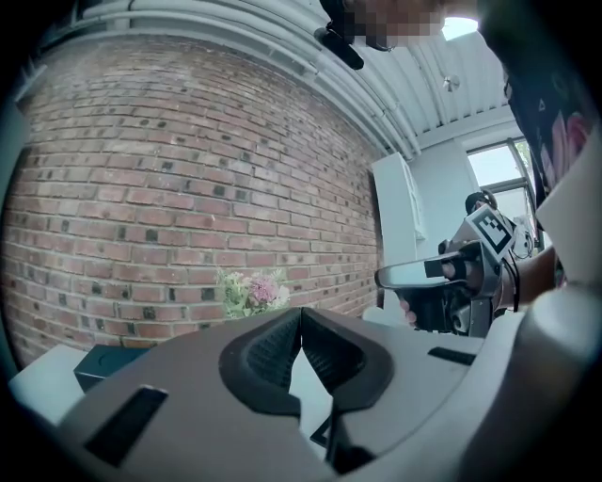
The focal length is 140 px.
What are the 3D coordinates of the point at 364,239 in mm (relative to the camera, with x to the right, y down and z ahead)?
(467, 3, 1017)

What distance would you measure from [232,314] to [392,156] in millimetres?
1478

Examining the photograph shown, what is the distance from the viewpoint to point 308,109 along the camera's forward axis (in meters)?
0.849

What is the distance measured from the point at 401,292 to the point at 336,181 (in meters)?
0.873

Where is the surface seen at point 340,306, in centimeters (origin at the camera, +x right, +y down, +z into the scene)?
(22.2, 39.6, 77.7)

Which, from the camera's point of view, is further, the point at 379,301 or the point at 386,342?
the point at 379,301

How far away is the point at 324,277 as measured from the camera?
0.725 meters

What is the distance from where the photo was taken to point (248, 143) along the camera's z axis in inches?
21.64

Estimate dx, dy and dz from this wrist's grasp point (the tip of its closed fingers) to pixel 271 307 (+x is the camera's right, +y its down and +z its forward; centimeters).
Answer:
(-8.0, 10.7, 20.3)

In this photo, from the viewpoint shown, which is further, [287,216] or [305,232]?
[305,232]

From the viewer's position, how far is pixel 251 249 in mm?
518

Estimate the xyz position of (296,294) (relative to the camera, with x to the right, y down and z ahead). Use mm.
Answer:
(-24, 246, 612)

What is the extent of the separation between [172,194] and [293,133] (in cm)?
69.4

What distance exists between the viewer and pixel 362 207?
1061 millimetres

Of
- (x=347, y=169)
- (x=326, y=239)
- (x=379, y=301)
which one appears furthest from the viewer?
(x=379, y=301)

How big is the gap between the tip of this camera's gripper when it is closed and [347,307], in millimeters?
847

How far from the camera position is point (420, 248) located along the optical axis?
4.389ft

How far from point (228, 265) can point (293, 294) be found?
0.305 metres

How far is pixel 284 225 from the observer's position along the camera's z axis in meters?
0.617

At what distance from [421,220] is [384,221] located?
1.791ft

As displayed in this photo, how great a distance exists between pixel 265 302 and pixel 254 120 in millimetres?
800

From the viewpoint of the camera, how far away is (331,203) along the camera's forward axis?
829 millimetres

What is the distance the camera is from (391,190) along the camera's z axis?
1021mm

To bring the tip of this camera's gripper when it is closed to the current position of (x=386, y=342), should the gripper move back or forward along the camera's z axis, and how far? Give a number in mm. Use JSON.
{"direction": "back", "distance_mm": 59}

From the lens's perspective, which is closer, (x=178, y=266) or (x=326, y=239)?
(x=178, y=266)

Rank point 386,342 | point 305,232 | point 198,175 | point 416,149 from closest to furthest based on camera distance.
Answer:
1. point 386,342
2. point 198,175
3. point 305,232
4. point 416,149

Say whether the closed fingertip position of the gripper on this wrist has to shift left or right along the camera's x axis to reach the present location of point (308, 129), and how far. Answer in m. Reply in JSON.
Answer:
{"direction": "right", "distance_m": 0.038}
